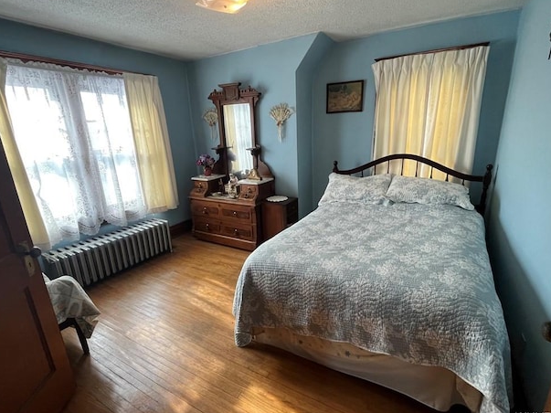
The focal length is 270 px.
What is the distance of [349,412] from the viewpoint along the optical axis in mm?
1409

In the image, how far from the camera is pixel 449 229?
6.47 ft

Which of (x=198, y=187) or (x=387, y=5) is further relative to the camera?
(x=198, y=187)

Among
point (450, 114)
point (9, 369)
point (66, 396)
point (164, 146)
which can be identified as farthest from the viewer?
point (164, 146)

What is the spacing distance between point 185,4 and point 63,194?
206 centimetres

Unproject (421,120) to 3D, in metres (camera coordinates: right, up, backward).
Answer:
(1.55, 0.91, -2.84)

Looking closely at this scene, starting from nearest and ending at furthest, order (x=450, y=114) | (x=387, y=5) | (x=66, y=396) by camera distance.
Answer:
1. (x=66, y=396)
2. (x=387, y=5)
3. (x=450, y=114)

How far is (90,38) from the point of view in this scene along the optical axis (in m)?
2.85

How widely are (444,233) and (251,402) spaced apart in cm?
168

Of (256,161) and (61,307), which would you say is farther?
(256,161)

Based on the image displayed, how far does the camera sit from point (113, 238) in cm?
292

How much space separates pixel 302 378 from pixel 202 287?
1401 mm

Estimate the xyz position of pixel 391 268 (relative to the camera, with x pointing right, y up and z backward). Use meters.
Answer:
(0.64, -0.34, -1.47)

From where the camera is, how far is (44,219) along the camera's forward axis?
2.52 meters

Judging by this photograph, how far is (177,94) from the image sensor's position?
12.7ft

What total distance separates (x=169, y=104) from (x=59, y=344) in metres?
3.13

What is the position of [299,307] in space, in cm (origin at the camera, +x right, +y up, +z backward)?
(14, -59, -155)

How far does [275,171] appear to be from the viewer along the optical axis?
3.61 metres

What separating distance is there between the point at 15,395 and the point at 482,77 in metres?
3.92

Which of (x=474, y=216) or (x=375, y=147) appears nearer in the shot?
(x=474, y=216)

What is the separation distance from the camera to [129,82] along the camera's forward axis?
3.14 metres

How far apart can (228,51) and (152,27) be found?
1109 millimetres

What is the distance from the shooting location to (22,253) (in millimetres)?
1305
